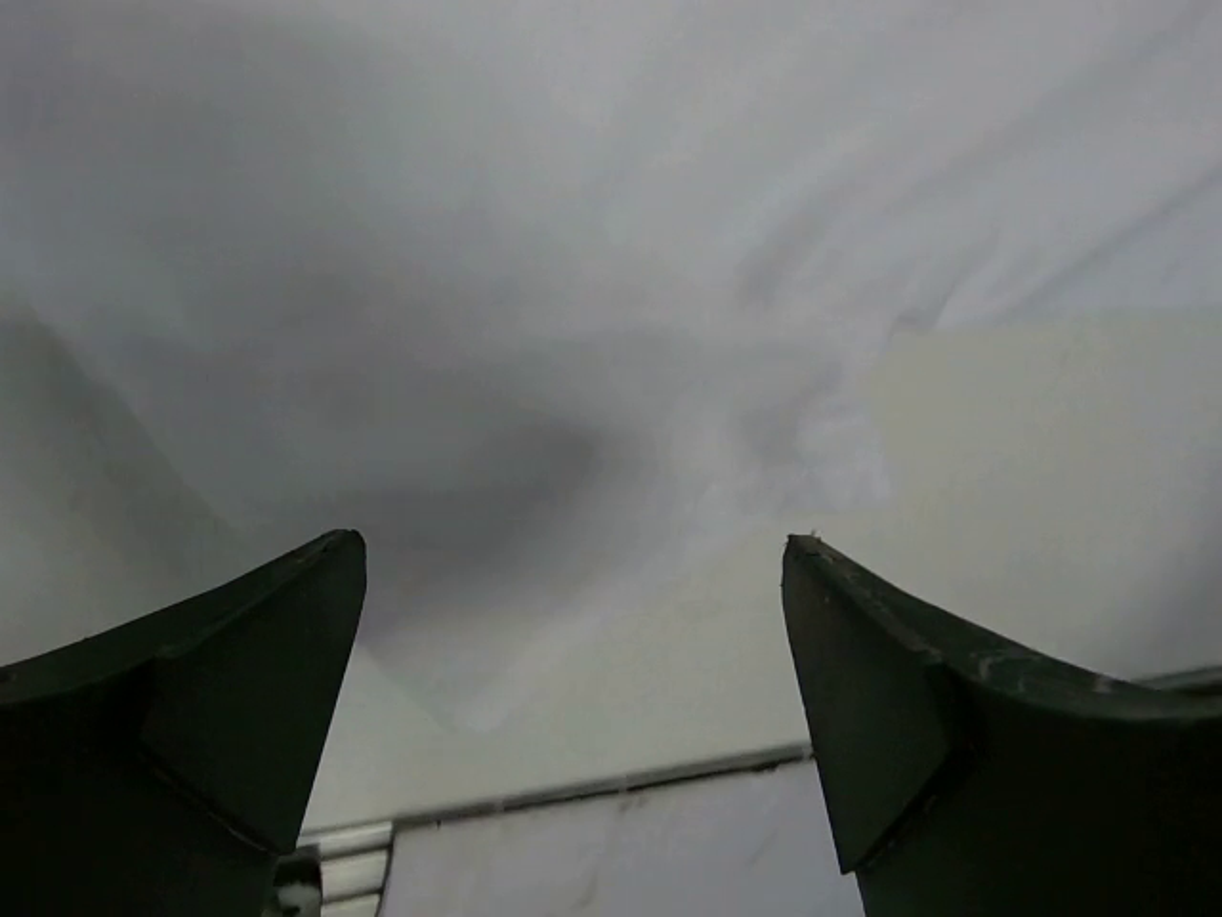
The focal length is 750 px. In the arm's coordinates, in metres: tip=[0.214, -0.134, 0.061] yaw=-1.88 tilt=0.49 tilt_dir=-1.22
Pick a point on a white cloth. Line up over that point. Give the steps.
White cloth: pixel (510, 287)
Where the gripper would land: (501, 432)
Gap right in the image: about 0.005 m
Gap up in the image: about 0.037 m
Image right, in the arm's axes = (cos(yaw), sin(yaw)) = (cos(-1.88), sin(-1.88)) = (-0.304, -0.953)
Image up, in the arm's axes = (-sin(yaw), cos(yaw)) = (0.953, -0.304)
Move = gap right * image right + gap up * image up = 0.005 * (-0.304, -0.953) + 0.037 * (0.953, -0.304) = (0.034, -0.016) m
Goal = tip + move = (0.214, -0.134) + (0.034, -0.016) = (0.248, -0.150) m
Length of the move = sqrt(0.034^2 + (-0.016)^2) = 0.038 m
Already lined up (within 0.02 m)? 0.038 >= 0.02, so no
